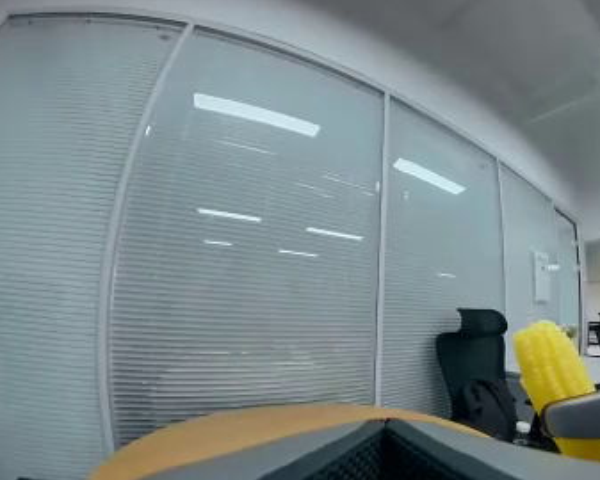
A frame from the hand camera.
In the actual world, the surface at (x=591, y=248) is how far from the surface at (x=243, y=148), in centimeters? approx 422 centimeters
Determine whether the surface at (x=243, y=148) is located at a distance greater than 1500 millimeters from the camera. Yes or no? No.
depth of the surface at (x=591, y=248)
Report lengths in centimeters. Around 226 centimeters.
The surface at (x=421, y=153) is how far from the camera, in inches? Somewhere near 57 inches.
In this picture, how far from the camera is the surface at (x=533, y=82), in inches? Roughly 79 inches from the viewpoint.
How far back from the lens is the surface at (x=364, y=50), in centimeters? Looks like 151 centimeters.
